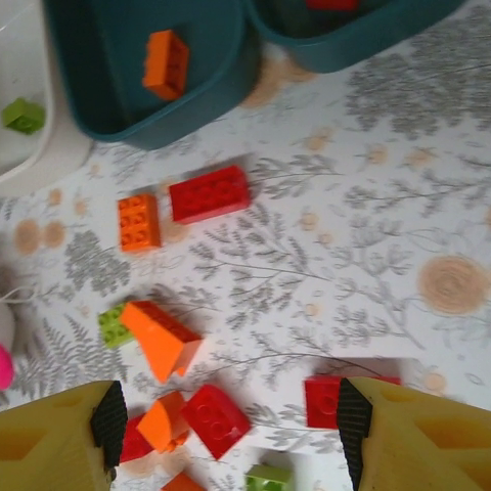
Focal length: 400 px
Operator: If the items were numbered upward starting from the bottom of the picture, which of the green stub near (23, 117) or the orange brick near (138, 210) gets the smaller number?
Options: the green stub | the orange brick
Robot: the orange brick
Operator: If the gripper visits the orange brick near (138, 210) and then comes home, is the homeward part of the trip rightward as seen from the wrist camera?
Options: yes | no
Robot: yes
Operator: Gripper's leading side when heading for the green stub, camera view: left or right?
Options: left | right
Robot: left
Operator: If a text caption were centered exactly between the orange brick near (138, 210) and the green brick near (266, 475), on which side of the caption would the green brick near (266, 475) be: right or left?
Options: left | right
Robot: right
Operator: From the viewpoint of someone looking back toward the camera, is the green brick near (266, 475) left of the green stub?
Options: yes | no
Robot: yes
